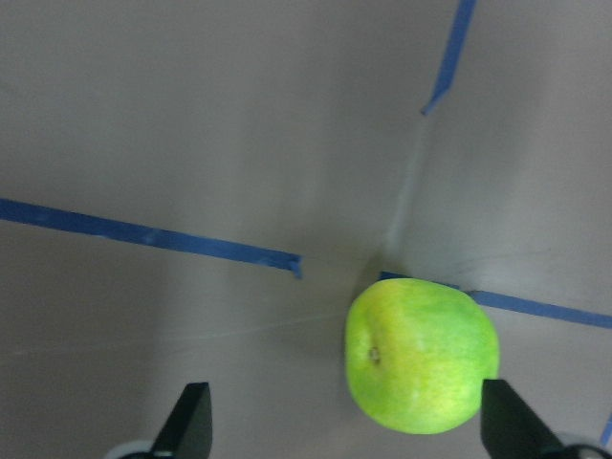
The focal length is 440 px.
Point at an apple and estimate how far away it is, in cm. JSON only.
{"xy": [422, 344], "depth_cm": 20.8}
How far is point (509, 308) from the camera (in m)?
0.303
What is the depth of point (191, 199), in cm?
22.8
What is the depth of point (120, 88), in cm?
20.6
